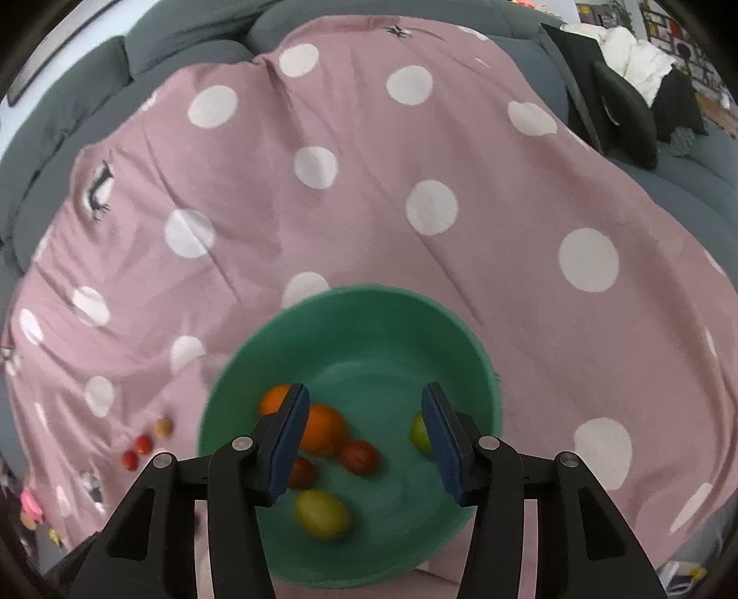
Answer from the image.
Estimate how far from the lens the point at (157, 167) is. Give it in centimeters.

25.1 cm.

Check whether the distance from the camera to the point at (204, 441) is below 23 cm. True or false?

True.

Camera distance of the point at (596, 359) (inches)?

7.7 in.

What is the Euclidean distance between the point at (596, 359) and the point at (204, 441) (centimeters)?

33.7 cm.

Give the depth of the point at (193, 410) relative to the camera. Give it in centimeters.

28.0 cm.

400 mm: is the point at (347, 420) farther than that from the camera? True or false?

False.

